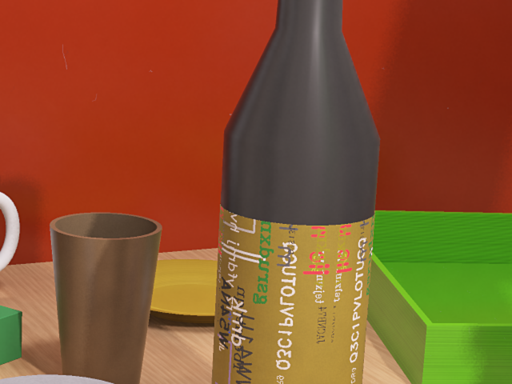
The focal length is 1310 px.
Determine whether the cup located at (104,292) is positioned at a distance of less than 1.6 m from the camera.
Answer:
Yes.
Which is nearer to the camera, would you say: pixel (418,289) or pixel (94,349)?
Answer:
Pixel (94,349).
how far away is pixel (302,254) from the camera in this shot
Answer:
Approx. 0.610 m.
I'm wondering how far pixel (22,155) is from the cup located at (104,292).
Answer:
Approx. 0.302 m.
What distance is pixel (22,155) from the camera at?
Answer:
Approx. 1.041 m.
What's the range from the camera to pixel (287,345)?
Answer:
Approx. 0.619 m.
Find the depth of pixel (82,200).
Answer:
Approx. 1.073 m.
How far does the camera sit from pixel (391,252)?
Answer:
Approx. 1.113 m.
